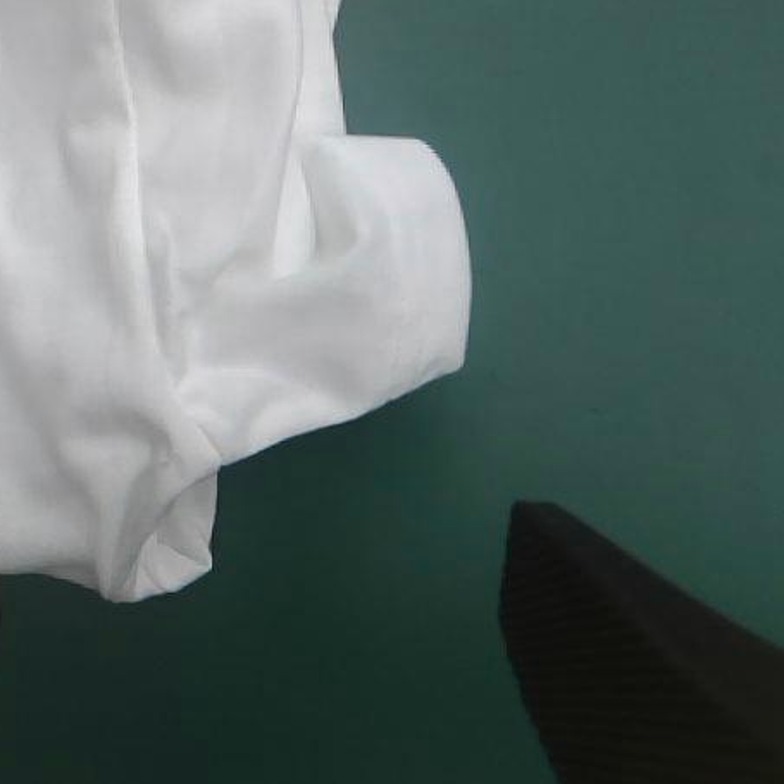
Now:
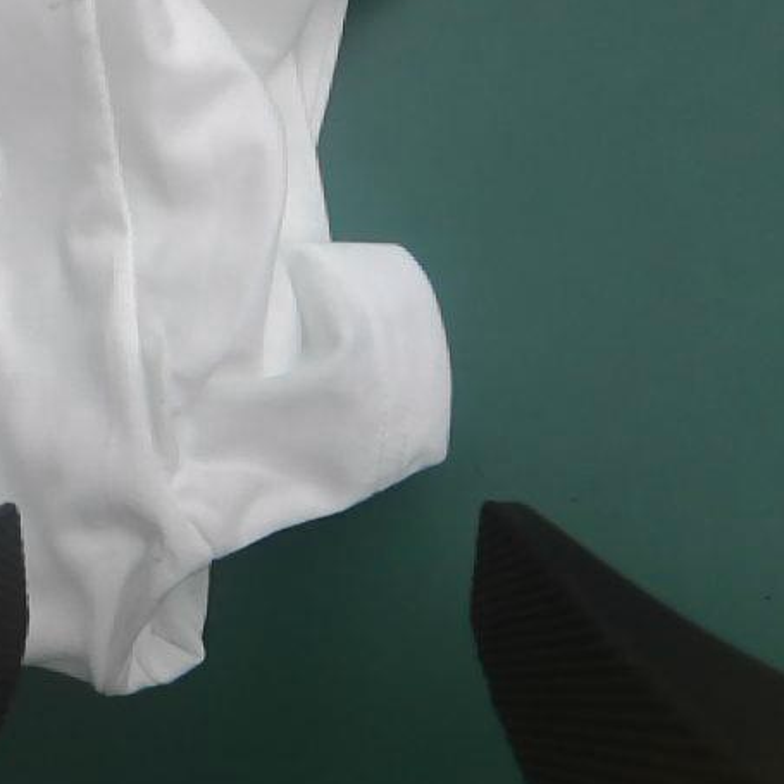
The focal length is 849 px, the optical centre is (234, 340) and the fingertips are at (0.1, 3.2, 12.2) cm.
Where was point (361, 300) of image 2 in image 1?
[379, 196]
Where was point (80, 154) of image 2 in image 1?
[80, 37]
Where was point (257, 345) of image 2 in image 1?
[268, 243]
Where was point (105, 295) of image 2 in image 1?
[108, 191]
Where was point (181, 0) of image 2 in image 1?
out of view
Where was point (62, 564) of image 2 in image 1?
[67, 470]
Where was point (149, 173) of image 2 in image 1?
[153, 54]
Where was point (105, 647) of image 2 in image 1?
[112, 554]
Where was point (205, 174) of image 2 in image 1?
[214, 56]
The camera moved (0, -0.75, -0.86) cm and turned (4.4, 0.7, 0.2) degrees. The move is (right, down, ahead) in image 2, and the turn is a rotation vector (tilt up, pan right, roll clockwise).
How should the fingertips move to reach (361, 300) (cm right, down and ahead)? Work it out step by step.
In image 1: (379, 196)
Lens distortion: small
Corrected for the turn = (379, 196) rotated by (-4.4, -0.7, -0.2) degrees = (367, 262)
Disparity in y = 262 − 300 = -38 px
Pixels from centre = 262 − 340 = -78 px
Depth = (focal length × move down − pixels from centre × move ahead) ÷ disparity = (849 × (-0.75) − (-78) × (-0.86)) ÷ (-38) = (-636.75 − 67.08) ÷ (-38) = -703.83 ÷ (-38) = 18.5 cm
Right of the camera = (x − centre x) × depth ÷ focal length = (361 − 234) × 18.5 ÷ 849 = 2.8 cm
Down from the camera = (y − centre y) × depth ÷ focal length = (300 − 340) × 18.5 ÷ 849 = -0.9 cm
Offset = (right, down, depth) − fingertips = (2.8, -0.9, 18.5) − (0.1, 3.2, 12.2) = (2.7, -4.1, 6.3) cm
If I closed now, would that point be between the fingertips? no
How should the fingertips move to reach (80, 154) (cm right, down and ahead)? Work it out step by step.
In image 1: (80, 37)
Lens distortion: small
Corrected for the turn = (80, 37) rotated by (-4.4, -0.7, -0.2) degrees = (72, 109)
Disparity in y = 109 − 154 = -45 px
Pixels from centre = 109 − 340 = -231 px
Depth = (focal length × move down − pixels from centre × move ahead) ÷ disparity = (849 × (-0.75) − (-231) × (-0.86)) ÷ (-45) = (-636.75 − 198.66) ÷ (-45) = -835.41 ÷ (-45) = 18.6 cm
Right of the camera = (x − centre x) × depth ÷ focal length = (80 − 234) × 18.6 ÷ 849 = -3.4 cm
Down from the camera = (y − centre y) × depth ÷ focal length = (154 − 340) × 18.6 ÷ 849 = -4.1 cm
Offset = (right, down, depth) − fingertips = (-3.4, -4.1, 18.6) − (0.1, 3.2, 12.2) = (-3.5, -7.3, 6.4) cm
If I closed now, would that point be between the fingertips? no
